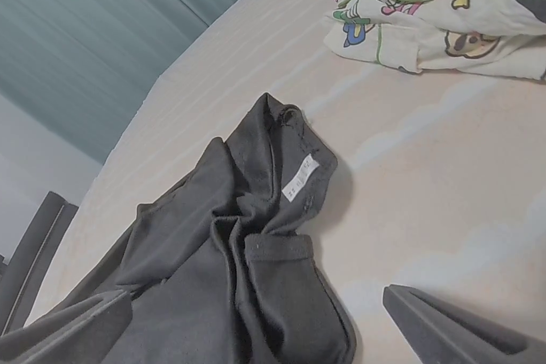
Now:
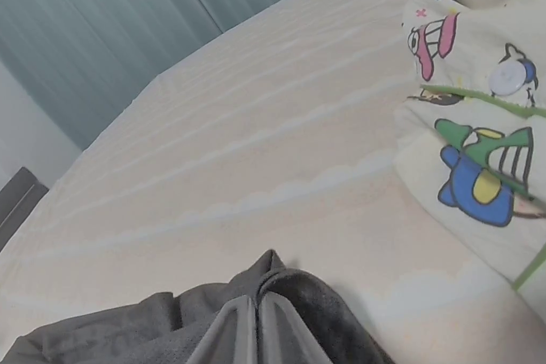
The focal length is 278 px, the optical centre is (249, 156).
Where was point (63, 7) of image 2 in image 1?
[57, 36]
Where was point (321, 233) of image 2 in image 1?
[297, 88]
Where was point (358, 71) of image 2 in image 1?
[311, 14]
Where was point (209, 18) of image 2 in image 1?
[193, 15]
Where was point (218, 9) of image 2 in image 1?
[200, 5]
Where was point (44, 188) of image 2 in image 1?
[73, 204]
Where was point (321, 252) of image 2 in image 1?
[298, 93]
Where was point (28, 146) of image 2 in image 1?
[51, 171]
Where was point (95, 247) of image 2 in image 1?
[158, 176]
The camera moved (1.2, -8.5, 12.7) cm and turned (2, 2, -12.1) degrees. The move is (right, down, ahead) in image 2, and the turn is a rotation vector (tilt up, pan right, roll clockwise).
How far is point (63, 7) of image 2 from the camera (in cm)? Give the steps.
In image 1: (57, 36)
Lens distortion: too large to triangulate
Depth ≈ 143.8 cm
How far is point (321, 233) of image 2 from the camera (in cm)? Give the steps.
In image 1: (297, 88)
Lens distortion: small
Without the rotation = (297, 88) rotated by (-2, -2, 12.1) degrees = (299, 109)
Parallax in y = 109 - 233 = -124 px
Pixels from centre = 109 - 156 = -47 px
Depth = (focal length · move down - pixels from centre · move ahead) / parallax = (278 · (-8.5) - (-47) · 12.7) / (-124) = (-2363 - (-596.9)) / (-124) = -1766.1 / (-124) = 14.2 cm
